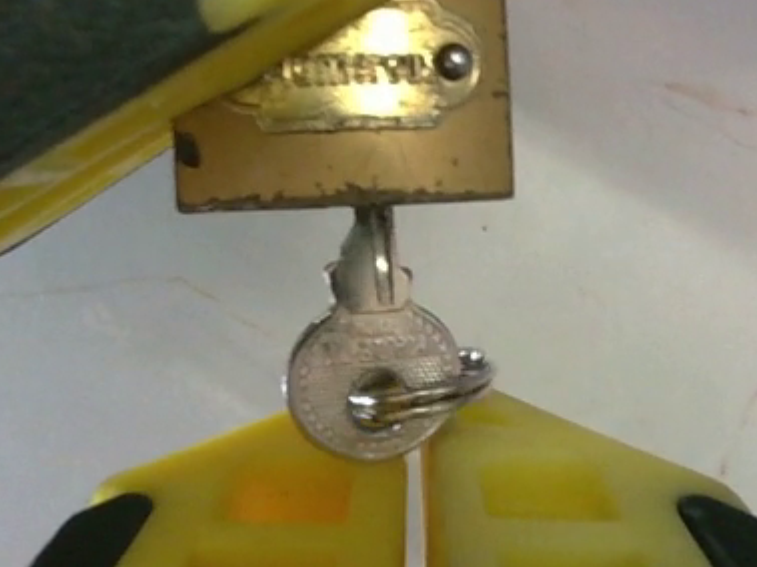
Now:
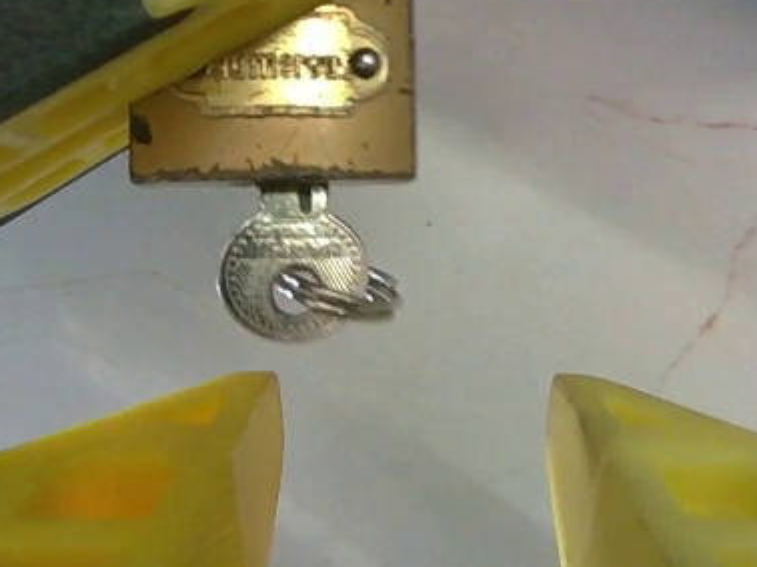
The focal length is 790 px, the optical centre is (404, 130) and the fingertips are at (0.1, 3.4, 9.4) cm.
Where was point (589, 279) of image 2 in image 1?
[667, 291]
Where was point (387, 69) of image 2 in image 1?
[479, 68]
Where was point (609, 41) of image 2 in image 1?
[691, 20]
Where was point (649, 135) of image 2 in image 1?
[737, 128]
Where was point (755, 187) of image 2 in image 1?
out of view
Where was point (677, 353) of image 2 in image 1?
out of view
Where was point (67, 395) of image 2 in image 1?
[90, 409]
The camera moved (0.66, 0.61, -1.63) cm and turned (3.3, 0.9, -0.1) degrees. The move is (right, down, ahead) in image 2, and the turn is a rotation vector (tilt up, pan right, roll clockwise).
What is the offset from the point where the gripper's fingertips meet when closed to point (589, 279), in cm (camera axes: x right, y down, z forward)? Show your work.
Same point in image 1: (667, 291)
Lens distortion: small
Corrected for the turn = (667, 291) rotated by (-3.3, -0.9, 0.1) degrees = (656, 339)
Disparity in x = 656 - 589 = 67 px
Pixels from centre = 656 - 404 = 252 px
Depth = (focal length × move right - pixels from centre × move ahead) / disparity = (790 × 0.66 - 252 × (-1.63)) / 67 = (521.4 - (-410.76)) / 67 = 932.16 / 67 = 13.9 cm
Right of the camera = (x - centre x) × depth / focal length = (589 - 404) × 13.9 / 790 = 3.3 cm
Down from the camera = (y - centre y) × depth / focal length = (279 - 130) × 13.9 / 790 = 2.6 cm
Offset = (right, down, depth) - fingertips = (3.3, 2.6, 13.9) - (0.1, 3.4, 9.4) = (3.2, -0.8, 4.5) cm
Between the fingers? no
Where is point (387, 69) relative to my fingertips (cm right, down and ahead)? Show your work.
Same point in image 1: (479, 68)
Lens distortion: small
Corrected for the turn = (479, 68) rotated by (-3.3, -0.9, 0.1) degrees = (466, 114)
Disparity in x = 466 - 387 = 79 px
Pixels from centre = 466 - 404 = 62 px
Depth = (focal length × move right - pixels from centre × move ahead) / disparity = (790 × 0.66 - 62 × (-1.63)) / 79 = (521.4 - (-101.06)) / 79 = 622.46 / 79 = 7.9 cm
Right of the camera = (x - centre x) × depth / focal length = (387 - 404) × 7.9 / 790 = -0.2 cm
Down from the camera = (y - centre y) × depth / focal length = (69 - 130) × 7.9 / 790 = -0.6 cm
Offset = (right, down, depth) - fingertips = (-0.2, -0.6, 7.9) - (0.1, 3.4, 9.4) = (-0.3, -4.0, -1.5) cm
Between the fingers? no
